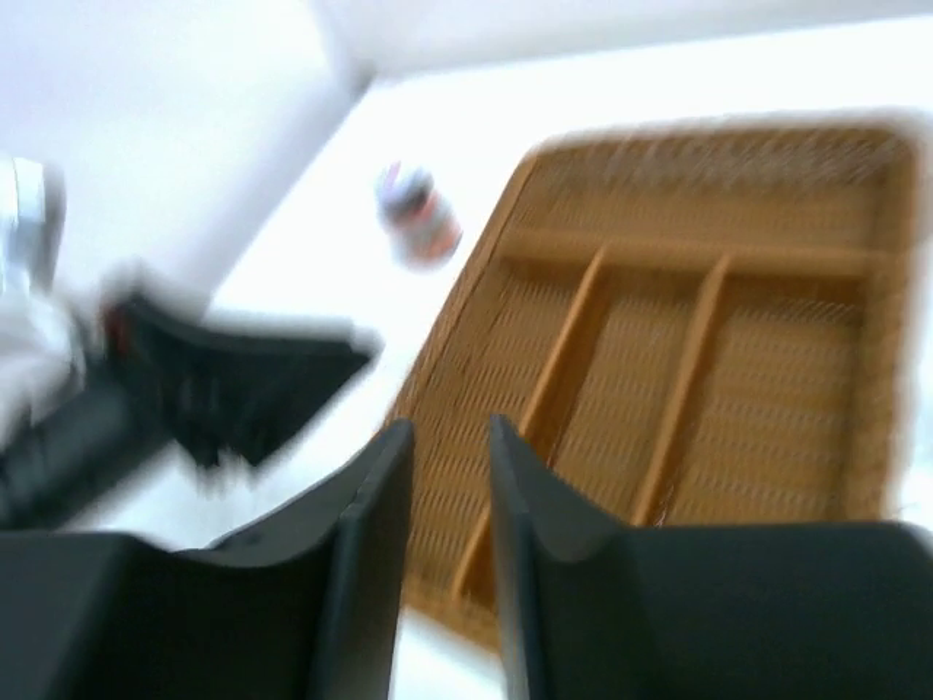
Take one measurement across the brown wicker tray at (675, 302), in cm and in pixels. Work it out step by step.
Real size ≈ 30.0 cm
Edges: (399, 399), (895, 370)
Apparent size = sqrt((895 - 399)^2 + (399 - 370)^2) = 497 px
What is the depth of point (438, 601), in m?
0.33
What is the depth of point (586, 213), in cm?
51.5
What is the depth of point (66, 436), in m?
0.24
